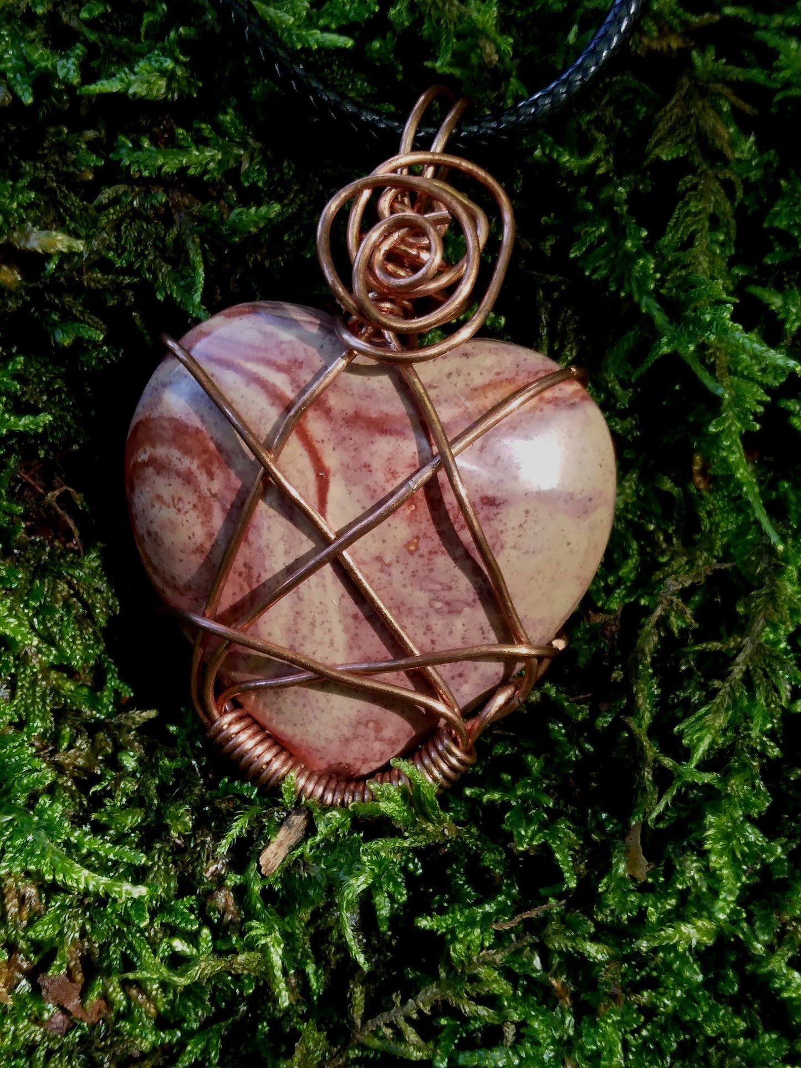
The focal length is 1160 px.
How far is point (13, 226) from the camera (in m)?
0.086
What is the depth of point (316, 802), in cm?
8.7
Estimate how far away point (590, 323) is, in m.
0.094
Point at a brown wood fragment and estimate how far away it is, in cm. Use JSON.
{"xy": [284, 841], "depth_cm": 8.8}
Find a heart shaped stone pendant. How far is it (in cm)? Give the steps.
Position in the image: (371, 502)
Endpoints: (322, 801), (435, 91)
Size in pixels = sqrt((435 - 322)^2 + (801 - 91)^2) = 719 px
Real size: about 5.1 cm
Depth = focal length * real size / size in pixels = 1160 * 5.1 / 719 = 8.2 cm
